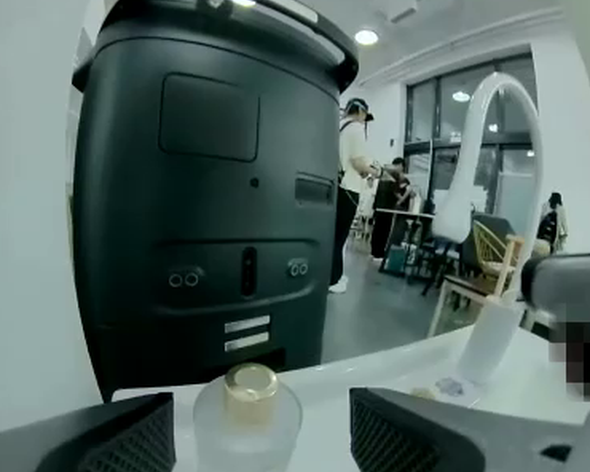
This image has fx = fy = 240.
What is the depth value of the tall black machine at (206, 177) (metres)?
0.355 m

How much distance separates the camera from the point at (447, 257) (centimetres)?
224.9 cm

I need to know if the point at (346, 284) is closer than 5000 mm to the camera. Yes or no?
yes

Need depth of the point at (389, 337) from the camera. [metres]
1.401 m

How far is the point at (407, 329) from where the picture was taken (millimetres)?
1528 mm

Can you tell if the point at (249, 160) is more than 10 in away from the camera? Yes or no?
yes

